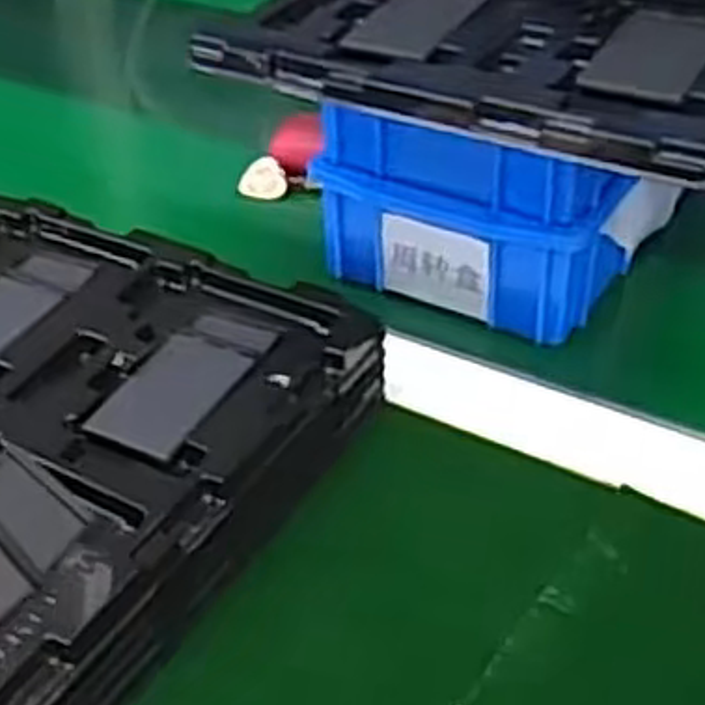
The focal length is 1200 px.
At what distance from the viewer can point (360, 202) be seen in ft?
1.85

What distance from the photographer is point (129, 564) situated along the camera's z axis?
385 millimetres

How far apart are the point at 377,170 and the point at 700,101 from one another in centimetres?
15.2

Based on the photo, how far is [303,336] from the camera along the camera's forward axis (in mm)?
482

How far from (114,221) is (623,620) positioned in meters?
0.89

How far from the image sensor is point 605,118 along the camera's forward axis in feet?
1.43

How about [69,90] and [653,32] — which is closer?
[653,32]

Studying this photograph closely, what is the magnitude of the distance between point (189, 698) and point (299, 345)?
146mm

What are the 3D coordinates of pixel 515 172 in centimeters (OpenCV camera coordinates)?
(6.6, -7.5, 51.1)

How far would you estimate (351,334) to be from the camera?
1.587 feet

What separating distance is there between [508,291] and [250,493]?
175mm

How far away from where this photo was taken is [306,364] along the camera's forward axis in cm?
46.6

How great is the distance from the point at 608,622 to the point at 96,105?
35.30 inches

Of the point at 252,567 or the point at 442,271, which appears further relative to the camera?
the point at 442,271

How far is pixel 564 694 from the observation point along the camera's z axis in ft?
1.32

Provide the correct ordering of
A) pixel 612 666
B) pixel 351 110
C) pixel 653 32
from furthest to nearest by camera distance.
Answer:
1. pixel 351 110
2. pixel 653 32
3. pixel 612 666

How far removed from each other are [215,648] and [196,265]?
0.18 m

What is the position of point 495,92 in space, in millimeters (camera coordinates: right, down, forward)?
(51, -96, 452)

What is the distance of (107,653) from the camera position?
378mm

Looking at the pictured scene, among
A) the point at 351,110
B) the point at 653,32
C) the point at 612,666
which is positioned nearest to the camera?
the point at 612,666

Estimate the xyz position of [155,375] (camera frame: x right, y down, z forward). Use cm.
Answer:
(-7.7, 0.9, 46.4)

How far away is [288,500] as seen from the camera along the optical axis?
0.46 m
